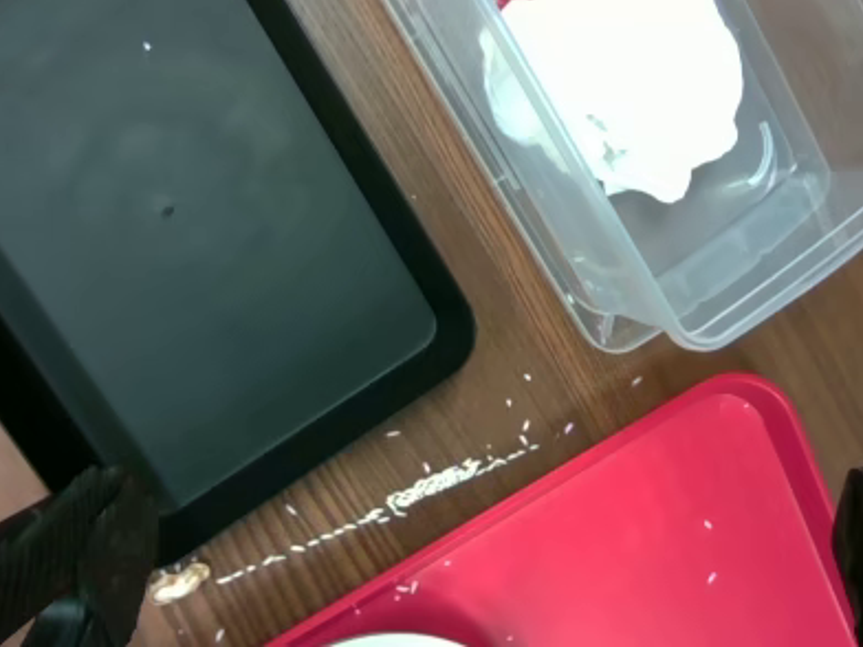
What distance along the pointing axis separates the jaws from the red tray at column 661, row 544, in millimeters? About 220 mm
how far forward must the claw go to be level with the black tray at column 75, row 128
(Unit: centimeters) About 24.2 cm
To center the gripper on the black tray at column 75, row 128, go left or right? Left
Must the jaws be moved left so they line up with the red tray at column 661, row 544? No
